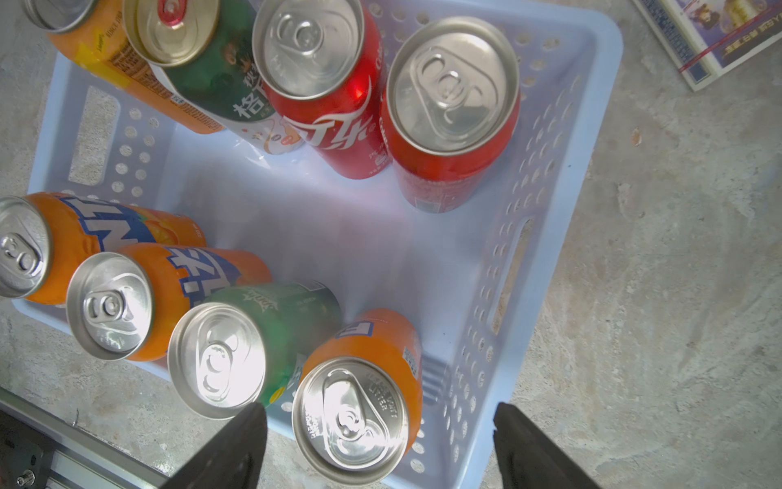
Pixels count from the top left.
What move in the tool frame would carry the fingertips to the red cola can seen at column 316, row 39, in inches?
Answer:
1.2 to the left, 4.6 up, 3.7 forward
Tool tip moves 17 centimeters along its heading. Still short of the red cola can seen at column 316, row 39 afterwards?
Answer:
No.
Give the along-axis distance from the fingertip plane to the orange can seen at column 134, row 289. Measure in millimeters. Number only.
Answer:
61
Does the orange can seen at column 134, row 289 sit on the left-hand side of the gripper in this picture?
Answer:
Yes.
